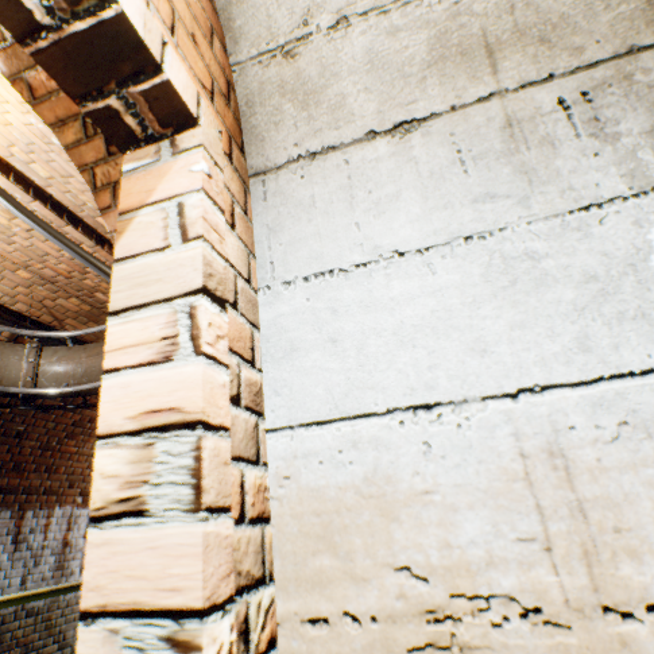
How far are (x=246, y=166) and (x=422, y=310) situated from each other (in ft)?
2.01

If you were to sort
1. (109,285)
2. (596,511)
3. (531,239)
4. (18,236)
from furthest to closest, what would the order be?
(109,285), (18,236), (531,239), (596,511)

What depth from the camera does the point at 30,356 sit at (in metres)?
3.38

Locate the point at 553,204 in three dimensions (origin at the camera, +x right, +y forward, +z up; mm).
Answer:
(451, 904, 246)

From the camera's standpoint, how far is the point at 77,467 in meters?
5.91

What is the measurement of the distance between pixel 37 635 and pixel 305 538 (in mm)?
6451

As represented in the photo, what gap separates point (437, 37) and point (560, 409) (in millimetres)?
912

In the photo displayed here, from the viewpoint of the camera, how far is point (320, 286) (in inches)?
38.3

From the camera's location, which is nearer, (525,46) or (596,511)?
(596,511)

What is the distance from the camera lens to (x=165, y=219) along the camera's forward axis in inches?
29.4

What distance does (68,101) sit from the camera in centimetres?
140

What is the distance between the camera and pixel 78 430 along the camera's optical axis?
19.0 ft

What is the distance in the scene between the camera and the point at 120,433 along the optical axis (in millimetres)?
611

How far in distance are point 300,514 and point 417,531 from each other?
0.21 m

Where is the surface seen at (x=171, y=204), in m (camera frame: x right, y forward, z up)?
(-0.28, 0.76, 0.22)

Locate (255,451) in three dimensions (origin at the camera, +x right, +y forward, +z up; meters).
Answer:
(-0.14, 0.81, -0.24)

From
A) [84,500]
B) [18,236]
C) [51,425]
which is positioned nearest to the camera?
[18,236]

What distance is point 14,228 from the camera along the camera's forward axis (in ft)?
10.7

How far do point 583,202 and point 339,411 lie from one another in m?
0.63

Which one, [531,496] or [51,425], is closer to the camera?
[531,496]

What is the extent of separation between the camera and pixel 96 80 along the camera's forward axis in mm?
696

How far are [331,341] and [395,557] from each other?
417 mm

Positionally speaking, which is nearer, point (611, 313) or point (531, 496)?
point (531, 496)
